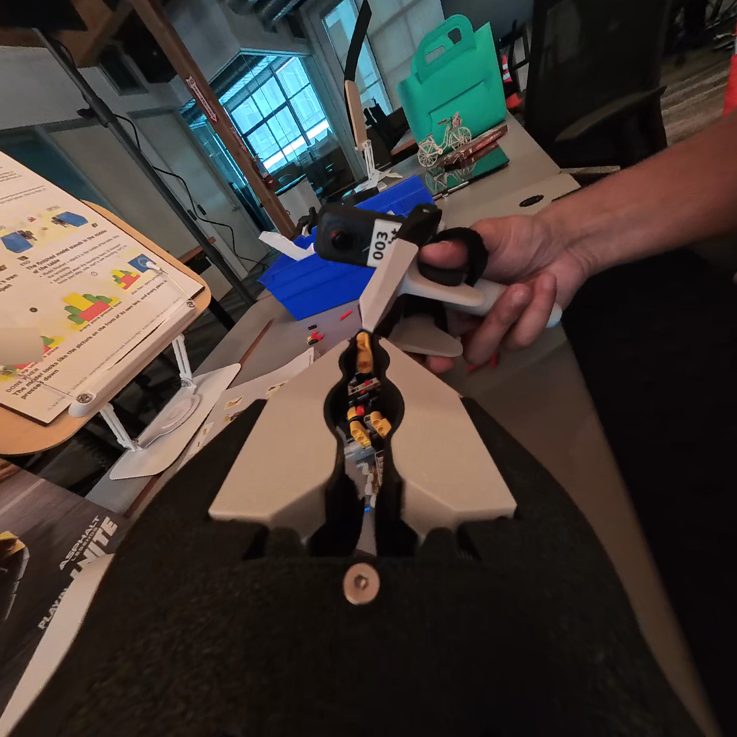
> Can you tell how far the point at x=351, y=298 is from the camera? Give it in cm.
54.1 centimeters
> How far is the point at x=175, y=152 from where the picture was taken? Give it in cm.
455.8 centimeters
> In this picture, how far from the camera is the point at x=561, y=112? Give it in cm.
98.4 centimeters
> Is it the point at x=111, y=549 or the point at x=372, y=509 that's closer to the camera?
The point at x=372, y=509
> Which of the point at x=730, y=432 and the point at x=88, y=45 is at the front, depth-wise?
The point at x=730, y=432
